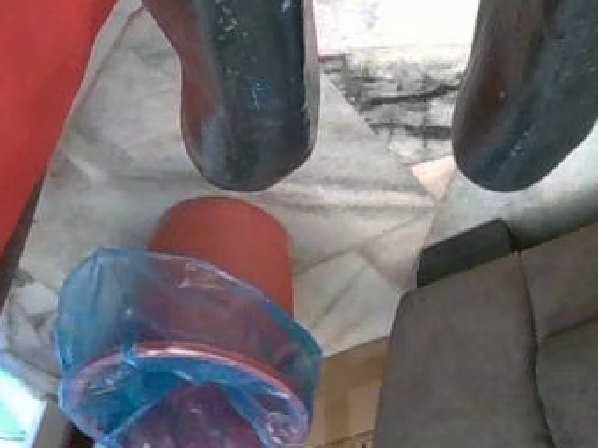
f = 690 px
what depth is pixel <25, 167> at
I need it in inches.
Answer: Around 14.9 inches
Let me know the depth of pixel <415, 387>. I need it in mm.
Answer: Around 795 millimeters
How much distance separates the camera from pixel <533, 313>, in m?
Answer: Around 0.765 meters
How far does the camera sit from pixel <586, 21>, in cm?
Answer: Around 6.1 centimeters
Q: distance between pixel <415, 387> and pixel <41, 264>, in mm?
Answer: Around 580 millimeters
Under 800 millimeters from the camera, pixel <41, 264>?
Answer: No
